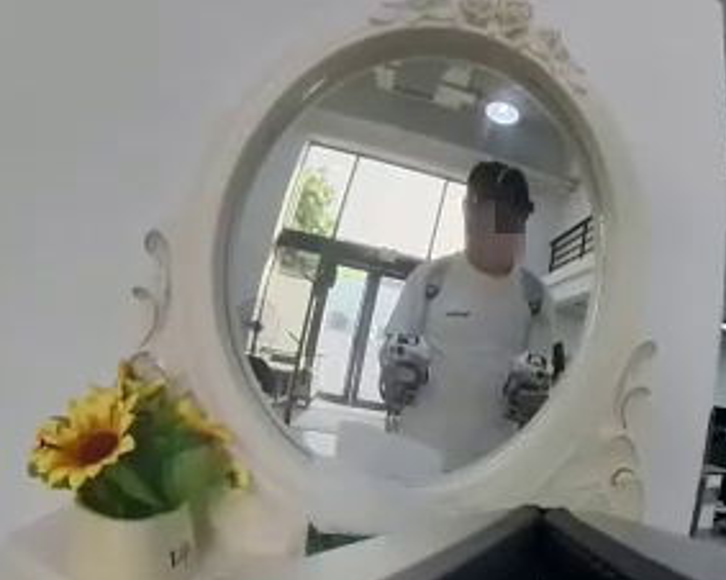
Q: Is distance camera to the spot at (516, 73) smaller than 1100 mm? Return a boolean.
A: true
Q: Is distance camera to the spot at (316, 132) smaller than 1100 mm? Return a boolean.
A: true
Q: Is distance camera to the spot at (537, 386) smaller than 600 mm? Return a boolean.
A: true
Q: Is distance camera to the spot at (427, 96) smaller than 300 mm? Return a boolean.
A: false
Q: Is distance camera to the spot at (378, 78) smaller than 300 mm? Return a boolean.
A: false
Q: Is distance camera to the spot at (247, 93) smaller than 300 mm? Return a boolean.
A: false
